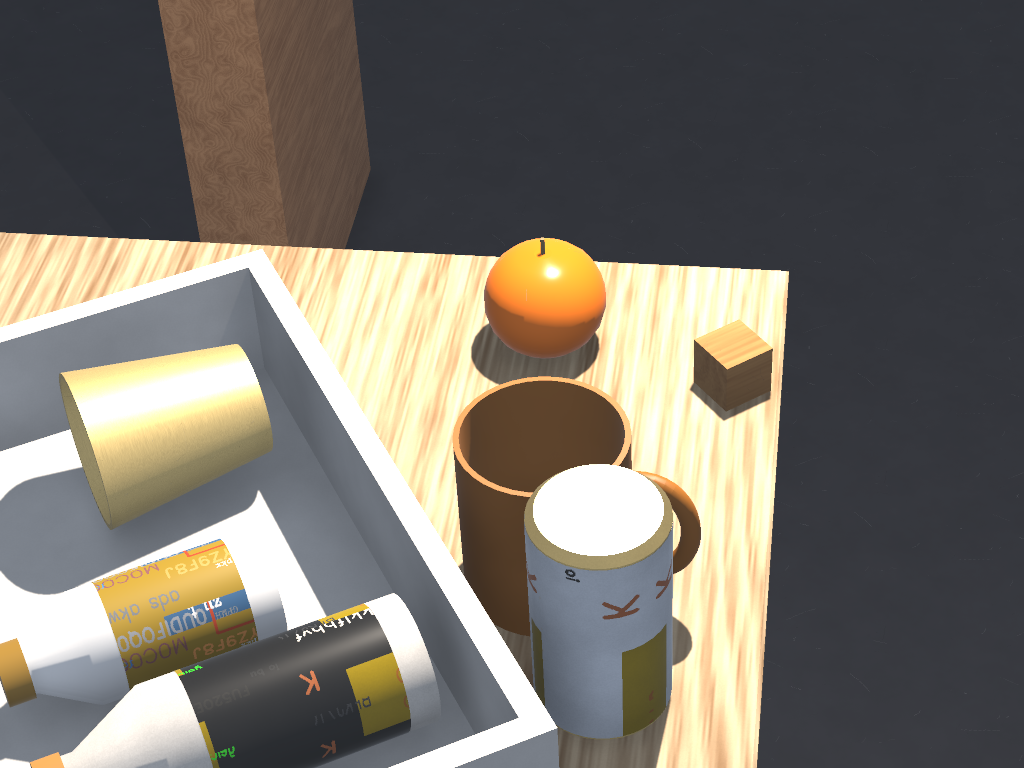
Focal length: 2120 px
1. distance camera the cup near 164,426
Roughly 1.071 meters.
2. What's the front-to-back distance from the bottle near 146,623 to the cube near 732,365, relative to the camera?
Roughly 0.155 meters.
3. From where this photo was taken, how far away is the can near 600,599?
Roughly 0.928 meters.
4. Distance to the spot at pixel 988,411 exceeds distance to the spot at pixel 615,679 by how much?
Roughly 1.475 meters.
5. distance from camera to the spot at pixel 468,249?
Roughly 2.714 meters.
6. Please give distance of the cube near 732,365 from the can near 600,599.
Roughly 0.256 meters.
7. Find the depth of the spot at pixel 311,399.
Roughly 1.111 meters.
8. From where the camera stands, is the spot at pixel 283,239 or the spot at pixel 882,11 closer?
The spot at pixel 283,239.
